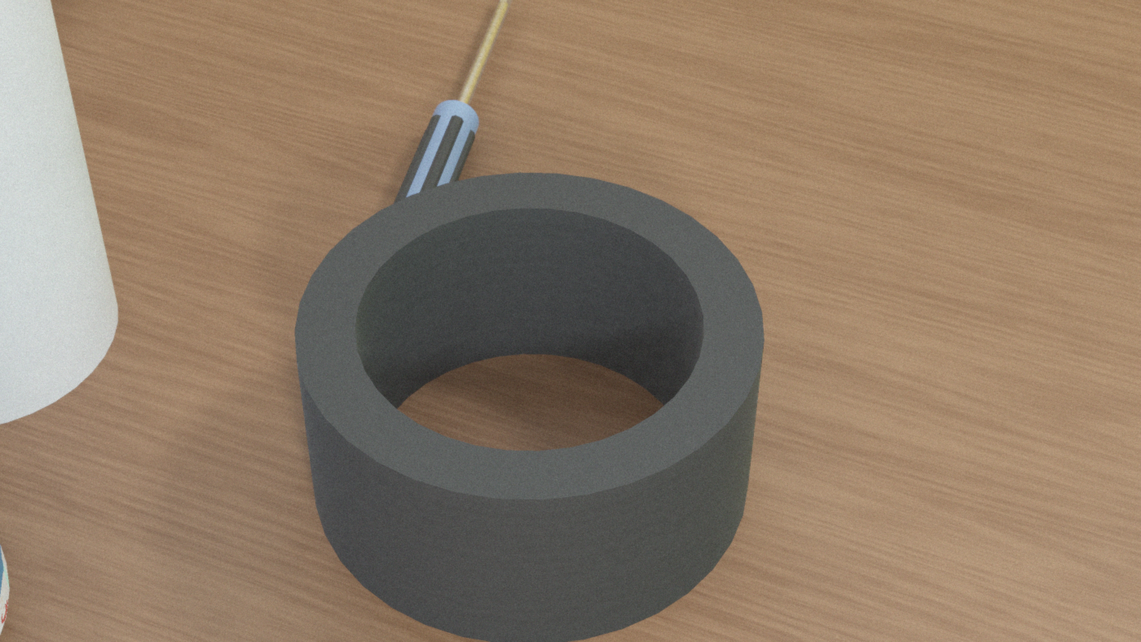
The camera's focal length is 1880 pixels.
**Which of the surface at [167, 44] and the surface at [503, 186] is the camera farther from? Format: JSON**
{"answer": "surface at [167, 44]"}

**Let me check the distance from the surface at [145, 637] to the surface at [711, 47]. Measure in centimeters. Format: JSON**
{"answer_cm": 25.6}

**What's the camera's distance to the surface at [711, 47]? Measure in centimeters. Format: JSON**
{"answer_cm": 56.5}

